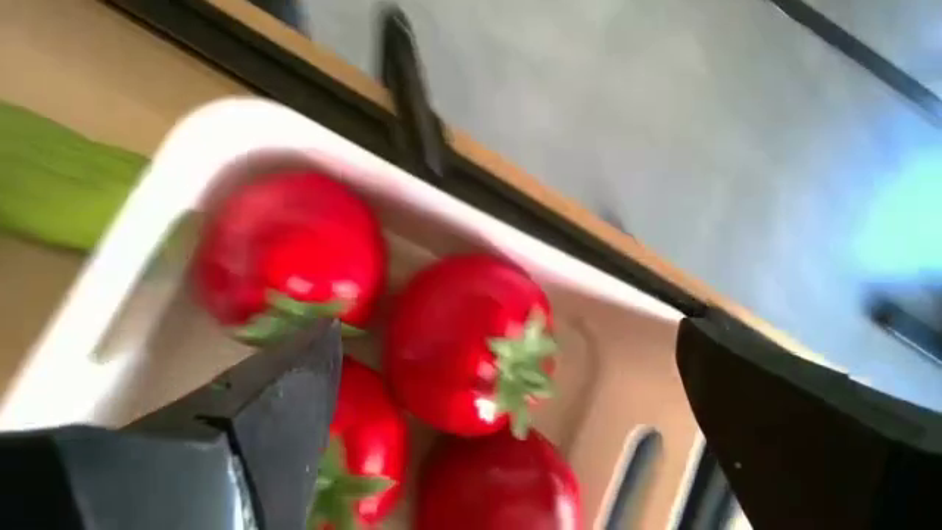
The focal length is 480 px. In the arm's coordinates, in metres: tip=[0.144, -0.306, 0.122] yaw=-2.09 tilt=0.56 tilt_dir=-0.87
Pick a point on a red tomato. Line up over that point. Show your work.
Red tomato: pixel (468, 348)
Spot straight below the gripper: (461, 345)
Gap right in the image: about 0.003 m
Gap up in the image: about -0.002 m
Image right, in the arm's axes = (cos(yaw), sin(yaw)) = (cos(-2.09), sin(-2.09)) = (-0.496, -0.868)
Image up, in the arm's axes = (-sin(yaw), cos(yaw)) = (0.868, -0.496)
Move = gap right * image right + gap up * image up = 0.003 * (-0.496, -0.868) + (-0.002) * (0.868, -0.496) = (-0.003, -0.002) m
Goal = tip + move = (0.144, -0.306) + (-0.003, -0.002) = (0.141, -0.308) m
Length of the move = sqrt((-0.003)^2 + (-0.002)^2) = 0.004 m
Lined up to begin with (within 0.02 m)? 0.004 < 0.02, so yes
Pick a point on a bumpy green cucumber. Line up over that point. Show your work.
Bumpy green cucumber: pixel (69, 175)
Spot straight below the gripper: (461, 345)
Gap right in the image: about -0.138 m
Gap up in the image: about 0.058 m
Image right, in the arm's axes = (cos(yaw), sin(yaw)) = (cos(-2.09), sin(-2.09)) = (-0.496, -0.868)
Image up, in the arm's axes = (-sin(yaw), cos(yaw)) = (0.868, -0.496)
Move = gap right * image right + gap up * image up = -0.138 * (-0.496, -0.868) + 0.058 * (0.868, -0.496) = (0.119, 0.091) m
Goal = tip + move = (0.144, -0.306) + (0.119, 0.091) = (0.263, -0.215) m
Length of the move = sqrt(0.119^2 + 0.091^2) = 0.150 m
Lined up to begin with (within 0.02 m)? 0.150 >= 0.02, so no
